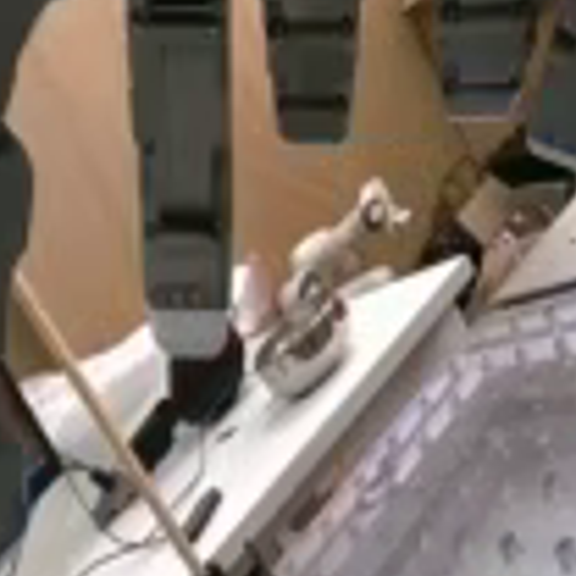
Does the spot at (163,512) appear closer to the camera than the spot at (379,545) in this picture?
yes
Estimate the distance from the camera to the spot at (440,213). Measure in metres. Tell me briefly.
About 3.33 meters from the camera.
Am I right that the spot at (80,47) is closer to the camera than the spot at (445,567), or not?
no
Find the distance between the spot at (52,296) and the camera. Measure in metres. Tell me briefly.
Roughly 2.45 meters from the viewpoint.
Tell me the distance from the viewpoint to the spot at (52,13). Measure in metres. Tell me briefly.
2.61 meters, roughly.
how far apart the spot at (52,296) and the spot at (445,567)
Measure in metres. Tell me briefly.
I get 2.33 meters.
